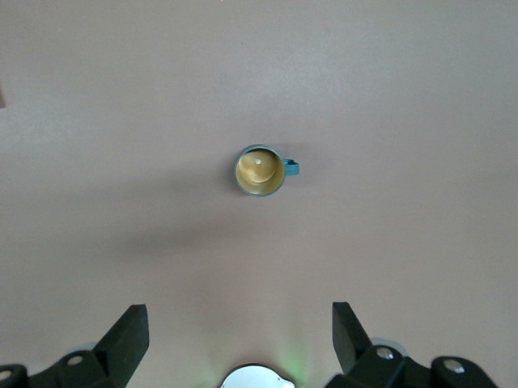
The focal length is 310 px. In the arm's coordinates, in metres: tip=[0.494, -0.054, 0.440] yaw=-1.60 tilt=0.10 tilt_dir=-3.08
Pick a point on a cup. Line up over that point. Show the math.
Cup: at (261, 170)
Going straight down, the gripper lands at: (250, 177)
Gap right in the picture ≈ 0.021 m
Gap up in the picture ≈ 0.013 m
Picture right, in the arm's axes = (cos(yaw), sin(yaw)) = (cos(-1.60), sin(-1.60)) = (-0.029, -1.000)
Picture up, in the arm's axes = (-sin(yaw), cos(yaw)) = (1.000, -0.029)
Move = gap right × picture right + gap up × picture up = 0.021 × (-0.029, -1.000) + 0.013 × (1.000, -0.029) = (0.012, -0.021) m
New position = tip + move = (0.494, -0.054) + (0.012, -0.021) = (0.506, -0.075) m
Length of the move = √(0.012² + (-0.021)²) = 0.024 m
Lined up before the move (within 0.02 m)? 0.024 ≥ 0.02, so no
